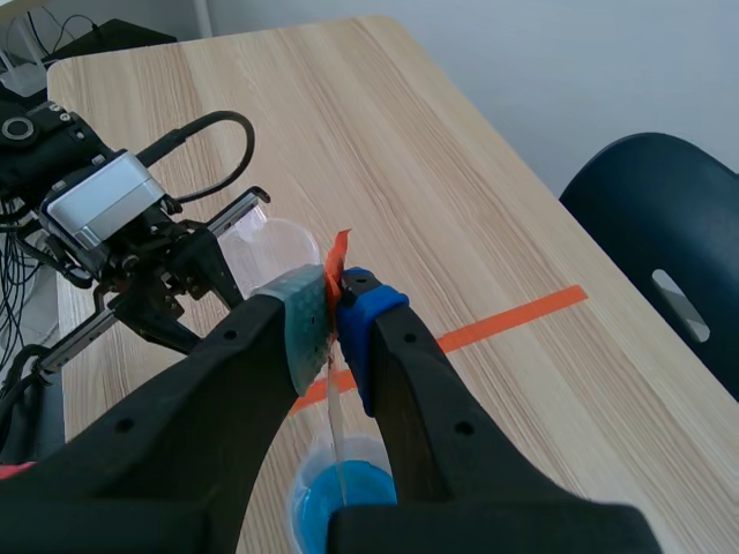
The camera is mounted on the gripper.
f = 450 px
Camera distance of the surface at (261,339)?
Roughly 91 mm
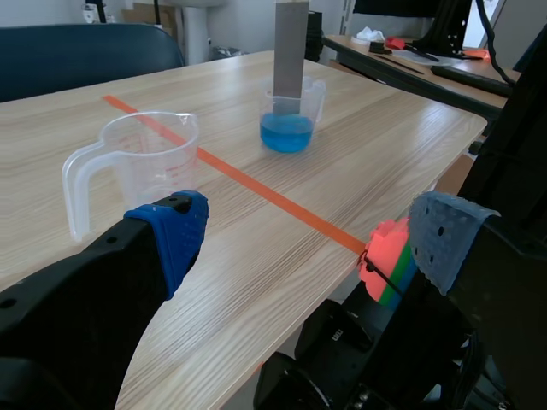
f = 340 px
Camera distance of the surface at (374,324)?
Roughly 546 mm
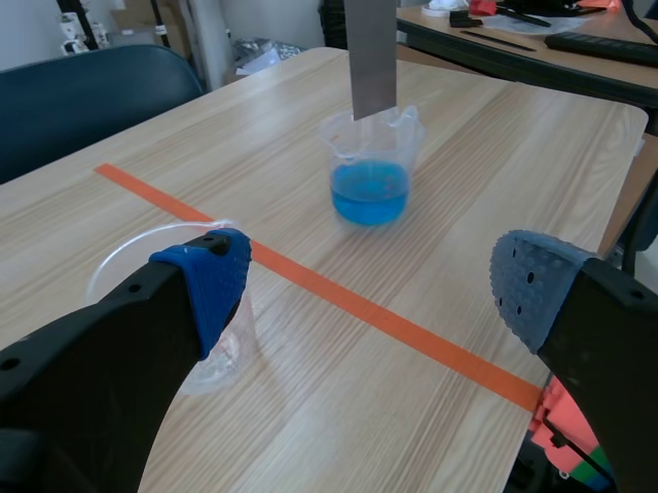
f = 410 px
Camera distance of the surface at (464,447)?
Roughly 242 mm
